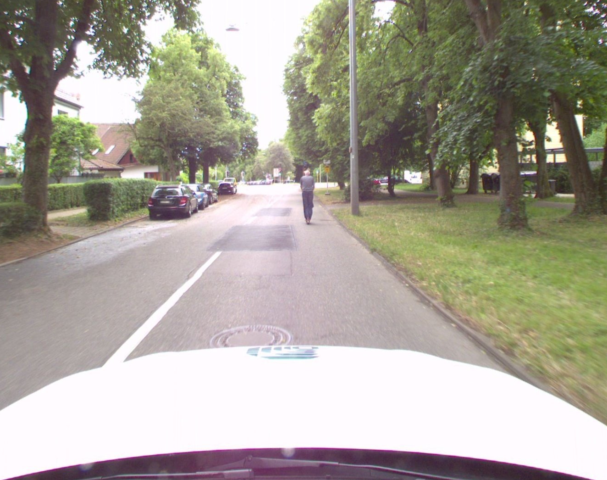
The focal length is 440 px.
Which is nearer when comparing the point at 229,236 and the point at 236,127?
the point at 229,236

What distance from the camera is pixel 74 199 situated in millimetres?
23700

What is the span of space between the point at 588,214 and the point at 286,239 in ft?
28.7

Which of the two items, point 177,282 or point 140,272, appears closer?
point 177,282

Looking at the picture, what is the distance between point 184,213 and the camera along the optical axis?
753 inches

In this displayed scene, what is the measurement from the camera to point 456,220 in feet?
48.2

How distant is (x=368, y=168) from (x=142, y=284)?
2246 centimetres

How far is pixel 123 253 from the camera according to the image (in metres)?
9.63

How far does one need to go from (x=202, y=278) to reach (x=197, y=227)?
8.14 metres

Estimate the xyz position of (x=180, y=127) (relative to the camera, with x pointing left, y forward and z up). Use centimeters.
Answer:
(866, 2967, 769)

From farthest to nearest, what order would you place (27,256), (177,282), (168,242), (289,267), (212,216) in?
1. (212,216)
2. (168,242)
3. (27,256)
4. (289,267)
5. (177,282)

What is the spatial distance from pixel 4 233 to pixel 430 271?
9645 mm

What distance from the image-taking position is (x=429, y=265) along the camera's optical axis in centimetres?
734

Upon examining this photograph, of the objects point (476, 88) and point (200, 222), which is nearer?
point (476, 88)

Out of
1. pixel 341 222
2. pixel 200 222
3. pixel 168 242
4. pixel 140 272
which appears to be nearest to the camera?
pixel 140 272

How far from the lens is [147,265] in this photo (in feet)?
27.3

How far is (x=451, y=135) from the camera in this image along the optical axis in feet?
36.3

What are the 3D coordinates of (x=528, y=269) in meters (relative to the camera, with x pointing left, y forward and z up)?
(-3.32, 6.99, -0.39)

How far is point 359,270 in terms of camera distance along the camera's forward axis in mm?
7719

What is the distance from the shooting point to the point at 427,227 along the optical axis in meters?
12.3

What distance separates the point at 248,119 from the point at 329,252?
123ft

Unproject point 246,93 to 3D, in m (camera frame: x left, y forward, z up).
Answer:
(6.80, 49.66, 16.76)

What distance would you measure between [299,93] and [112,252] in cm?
2530
